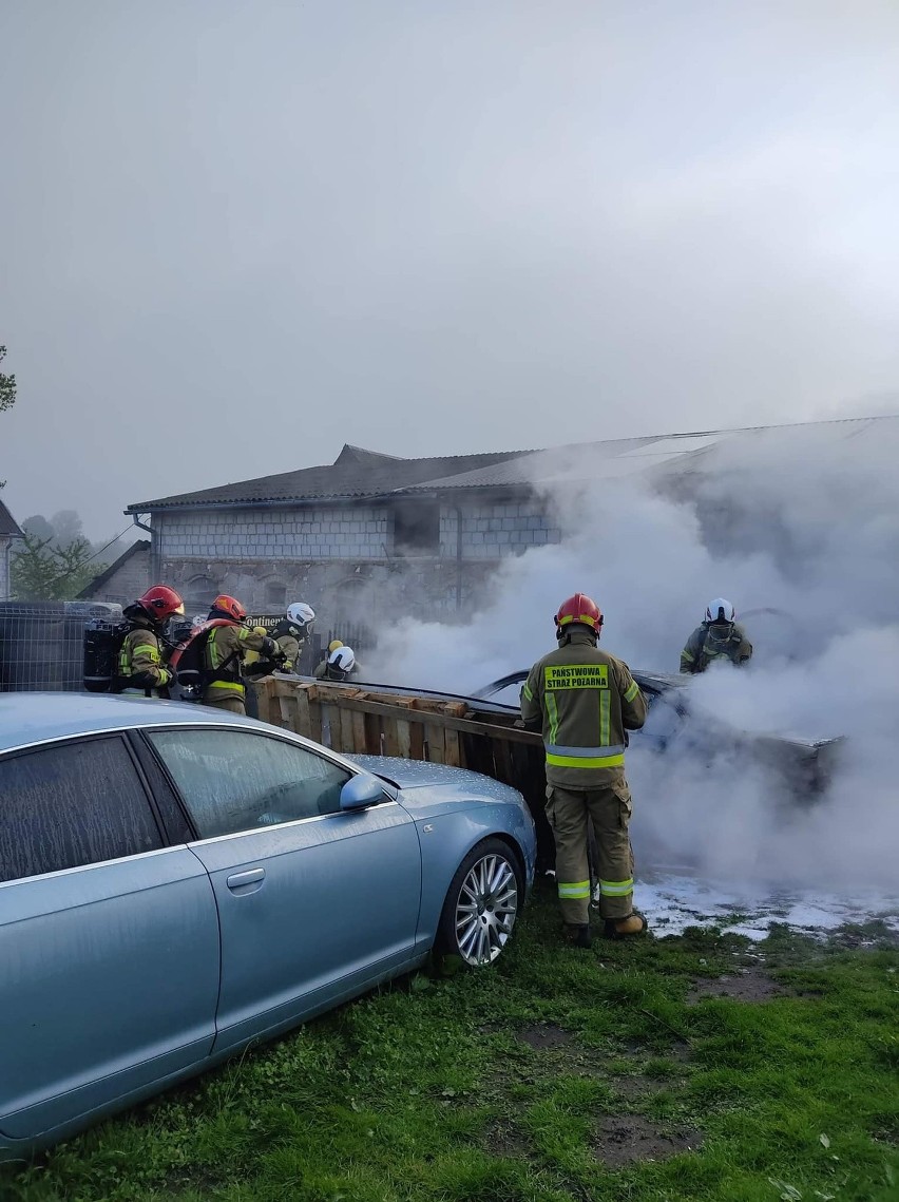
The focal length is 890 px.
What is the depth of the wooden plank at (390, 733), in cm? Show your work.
Endpoints: (391, 716), (390, 755)
True size ≈ 26.7 cm
Size in the image = sqrt((391 - 390)^2 + (755 - 716)^2) = 39 px
Distance from the camera = focal length * true size / size in the image = 890 * 26.7 / 39 = 609.3 cm
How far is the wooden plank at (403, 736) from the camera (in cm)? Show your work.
Endpoints: (404, 719), (402, 757)
True size ≈ 25.7 cm
Size in the image = sqrt((404 - 402)^2 + (757 - 719)^2) = 38 px
Distance from the camera = focal length * true size / size in the image = 890 * 25.7 / 38 = 601.9 cm
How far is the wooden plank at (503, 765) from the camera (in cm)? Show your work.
Endpoints: (502, 739), (505, 783)
True size ≈ 28.6 cm
Size in the image = sqrt((505 - 502)^2 + (783 - 739)^2) = 44 px
Distance from the camera = focal length * true size / size in the image = 890 * 28.6 / 44 = 578.5 cm
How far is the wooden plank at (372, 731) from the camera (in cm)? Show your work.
Endpoints: (375, 715), (373, 755)
True size ≈ 28.3 cm
Size in the image = sqrt((375 - 373)^2 + (755 - 715)^2) = 40 px
Distance from the camera = focal length * true size / size in the image = 890 * 28.3 / 40 = 629.7 cm
